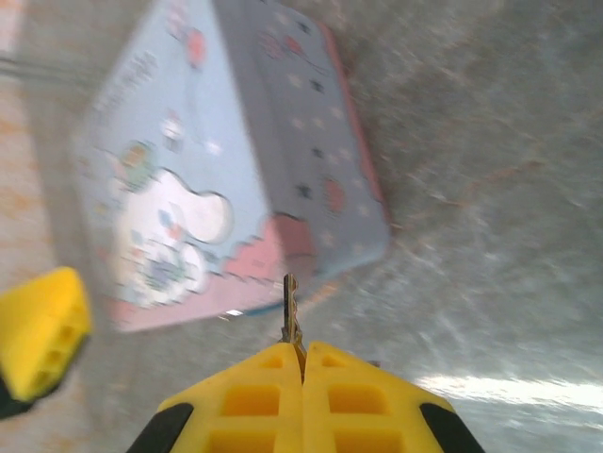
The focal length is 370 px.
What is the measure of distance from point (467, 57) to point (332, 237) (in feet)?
0.29

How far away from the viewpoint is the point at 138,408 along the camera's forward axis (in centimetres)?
41.8

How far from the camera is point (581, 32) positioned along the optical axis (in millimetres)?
118

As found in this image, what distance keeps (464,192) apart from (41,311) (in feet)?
0.68

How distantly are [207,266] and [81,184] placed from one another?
147mm

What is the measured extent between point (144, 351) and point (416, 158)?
1.172 feet

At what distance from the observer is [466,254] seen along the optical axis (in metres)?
0.15

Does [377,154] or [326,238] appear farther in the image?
[377,154]

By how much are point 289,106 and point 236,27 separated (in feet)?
0.11

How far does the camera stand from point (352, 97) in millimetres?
179

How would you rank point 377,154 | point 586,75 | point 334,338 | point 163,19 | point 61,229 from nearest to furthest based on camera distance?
1. point 586,75
2. point 163,19
3. point 377,154
4. point 334,338
5. point 61,229

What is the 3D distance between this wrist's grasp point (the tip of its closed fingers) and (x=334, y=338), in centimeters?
11.5

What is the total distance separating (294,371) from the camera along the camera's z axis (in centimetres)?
7.5

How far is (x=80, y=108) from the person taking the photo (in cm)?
44.0

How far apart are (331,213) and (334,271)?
23 mm

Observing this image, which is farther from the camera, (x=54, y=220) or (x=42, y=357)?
(x=54, y=220)

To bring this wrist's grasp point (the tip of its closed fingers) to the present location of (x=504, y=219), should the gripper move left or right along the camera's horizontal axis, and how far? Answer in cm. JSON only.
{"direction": "right", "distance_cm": 7.5}

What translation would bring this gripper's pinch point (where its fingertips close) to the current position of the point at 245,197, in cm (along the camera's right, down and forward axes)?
(-2.1, -4.4, 3.1)

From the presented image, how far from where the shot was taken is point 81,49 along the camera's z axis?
0.42 meters

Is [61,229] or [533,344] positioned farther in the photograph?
[61,229]

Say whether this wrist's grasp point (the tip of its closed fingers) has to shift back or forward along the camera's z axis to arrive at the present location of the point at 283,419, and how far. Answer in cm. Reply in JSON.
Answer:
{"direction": "back", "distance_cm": 3.4}

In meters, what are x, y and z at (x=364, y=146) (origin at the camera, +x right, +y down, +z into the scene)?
(0.028, -0.036, 0.175)

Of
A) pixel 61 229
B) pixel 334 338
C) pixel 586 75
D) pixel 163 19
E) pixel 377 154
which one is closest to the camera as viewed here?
pixel 586 75

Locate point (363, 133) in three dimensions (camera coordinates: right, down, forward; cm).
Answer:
(2.8, -4.3, 17.7)

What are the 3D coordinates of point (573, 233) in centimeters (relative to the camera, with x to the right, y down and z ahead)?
(9.2, 0.3, 12.5)

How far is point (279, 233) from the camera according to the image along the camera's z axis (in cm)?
11.9

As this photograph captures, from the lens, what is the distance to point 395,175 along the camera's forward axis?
168mm
